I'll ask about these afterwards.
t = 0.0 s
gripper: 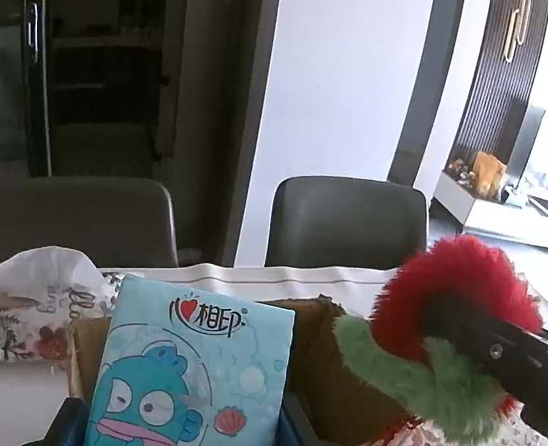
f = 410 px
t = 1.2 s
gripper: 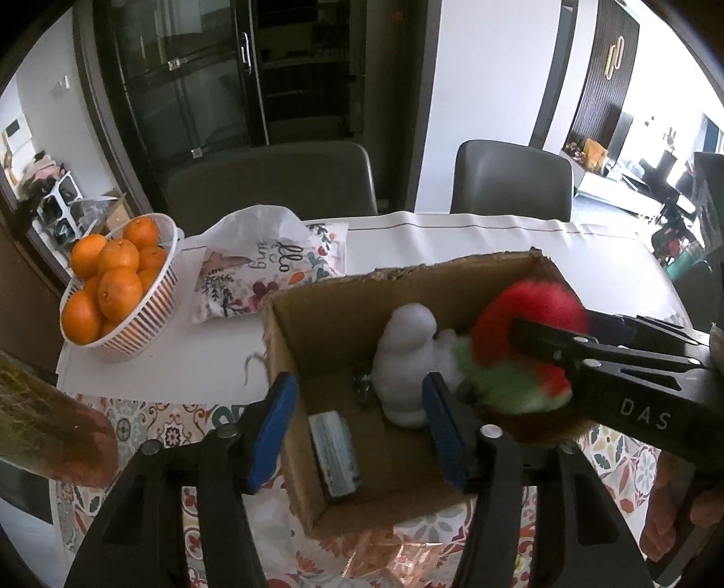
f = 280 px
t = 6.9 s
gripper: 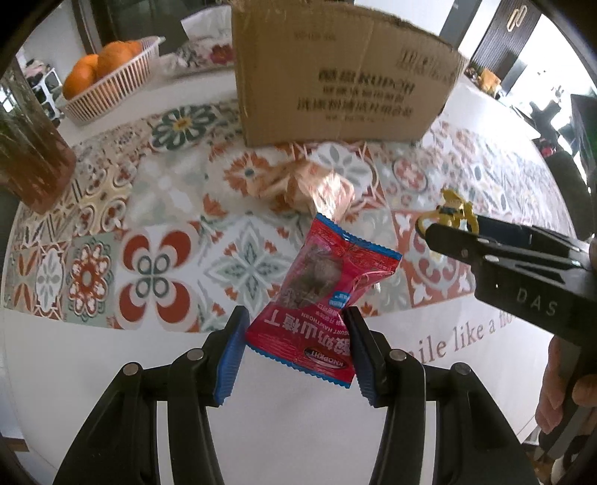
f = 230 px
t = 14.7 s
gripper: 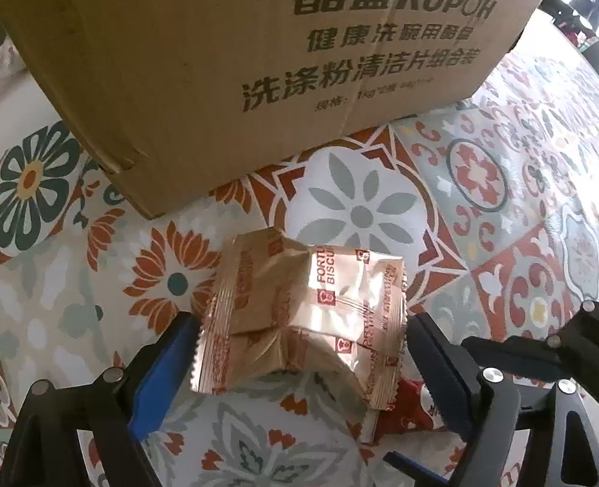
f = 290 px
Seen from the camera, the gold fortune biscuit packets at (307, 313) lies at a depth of 9.0 cm.
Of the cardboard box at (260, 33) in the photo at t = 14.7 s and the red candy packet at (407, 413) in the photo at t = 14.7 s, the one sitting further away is the red candy packet.
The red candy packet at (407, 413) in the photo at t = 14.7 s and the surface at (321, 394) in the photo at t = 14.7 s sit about 3.8 cm from each other.
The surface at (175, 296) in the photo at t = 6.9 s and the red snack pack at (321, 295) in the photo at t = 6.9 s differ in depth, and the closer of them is the red snack pack at (321, 295) in the photo at t = 6.9 s.
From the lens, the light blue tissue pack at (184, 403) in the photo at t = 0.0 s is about 9.4 cm away.
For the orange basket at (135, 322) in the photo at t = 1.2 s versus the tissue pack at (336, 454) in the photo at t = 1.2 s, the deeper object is the orange basket.
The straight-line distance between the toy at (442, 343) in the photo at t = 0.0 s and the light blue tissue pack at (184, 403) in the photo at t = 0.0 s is 9.4 cm.
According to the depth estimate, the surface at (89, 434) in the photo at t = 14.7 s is 9.4 cm from the camera.
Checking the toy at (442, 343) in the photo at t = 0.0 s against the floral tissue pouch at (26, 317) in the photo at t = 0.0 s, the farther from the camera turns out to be the floral tissue pouch.
